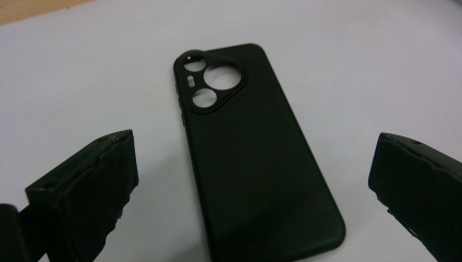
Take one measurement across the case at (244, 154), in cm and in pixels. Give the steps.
Real size ≈ 7.5 cm
Edges: (193, 165), (306, 142)
Apparent size = √((306 - 193)² + (165 - 142)²) = 115 px
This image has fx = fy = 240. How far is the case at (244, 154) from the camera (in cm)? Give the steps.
Distance from the camera = focal length · real size / apparent size = 240 · 7.5 / 115 = 15.7 cm
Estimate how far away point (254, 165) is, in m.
0.147
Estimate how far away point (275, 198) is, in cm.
13.8
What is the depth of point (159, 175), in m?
0.153
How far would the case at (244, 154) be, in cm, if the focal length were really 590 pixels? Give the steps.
Distance from the camera = focal length · real size / apparent size = 590 · 7.5 / 115 = 38.5 cm
